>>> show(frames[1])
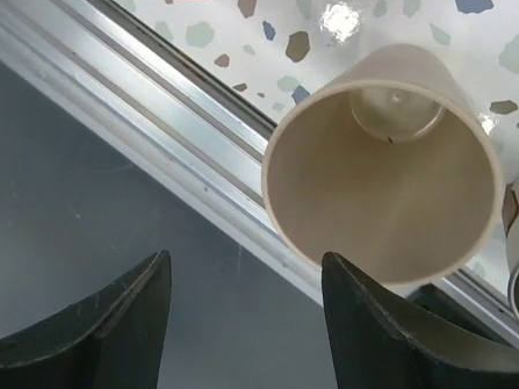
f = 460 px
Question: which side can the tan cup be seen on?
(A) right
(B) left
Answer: A

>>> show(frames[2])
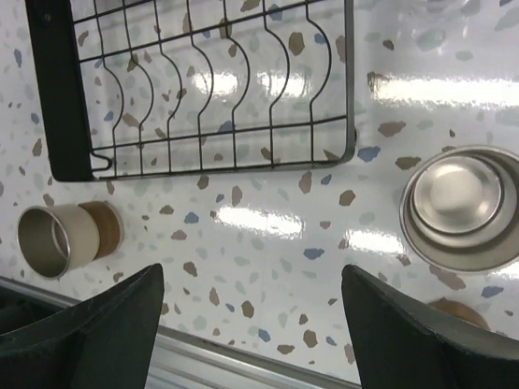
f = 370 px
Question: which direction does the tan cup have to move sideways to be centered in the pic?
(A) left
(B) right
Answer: B

